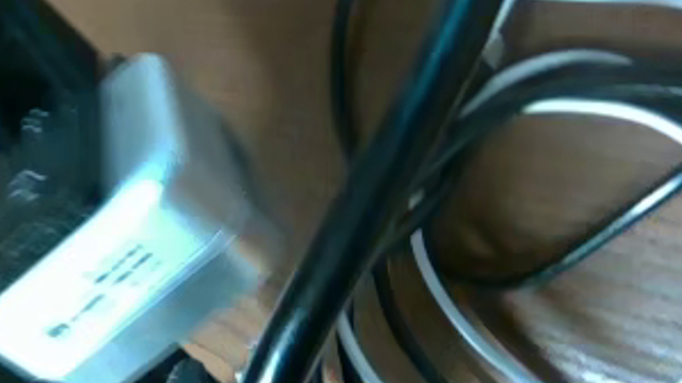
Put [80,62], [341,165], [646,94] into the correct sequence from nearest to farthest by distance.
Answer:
[80,62] → [646,94] → [341,165]

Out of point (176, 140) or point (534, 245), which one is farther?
point (534, 245)

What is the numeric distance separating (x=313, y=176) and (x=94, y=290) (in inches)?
5.21

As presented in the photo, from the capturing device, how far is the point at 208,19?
0.835ft

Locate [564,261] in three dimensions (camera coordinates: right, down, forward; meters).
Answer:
(0.051, 0.016, 0.183)

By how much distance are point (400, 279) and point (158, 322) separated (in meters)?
0.112

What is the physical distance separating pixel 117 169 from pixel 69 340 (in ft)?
0.089

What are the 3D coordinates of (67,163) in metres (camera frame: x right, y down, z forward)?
(-0.039, -0.004, 0.102)

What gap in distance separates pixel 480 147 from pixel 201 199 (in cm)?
11.2

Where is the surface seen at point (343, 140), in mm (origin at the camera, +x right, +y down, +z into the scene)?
(0, -15, 218)

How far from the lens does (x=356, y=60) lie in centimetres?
21.9

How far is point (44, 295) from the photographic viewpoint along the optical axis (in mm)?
97

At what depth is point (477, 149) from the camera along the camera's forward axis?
0.648 feet

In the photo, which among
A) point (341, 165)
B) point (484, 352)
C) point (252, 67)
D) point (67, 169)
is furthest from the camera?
point (252, 67)

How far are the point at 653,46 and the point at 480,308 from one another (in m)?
0.074

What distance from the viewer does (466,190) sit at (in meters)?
0.199

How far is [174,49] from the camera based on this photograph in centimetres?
26.5

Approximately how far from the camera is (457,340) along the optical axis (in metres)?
0.201

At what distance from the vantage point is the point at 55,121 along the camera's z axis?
11.5 centimetres

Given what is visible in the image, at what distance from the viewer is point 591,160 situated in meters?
0.182

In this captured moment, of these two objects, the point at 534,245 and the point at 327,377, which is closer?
the point at 534,245
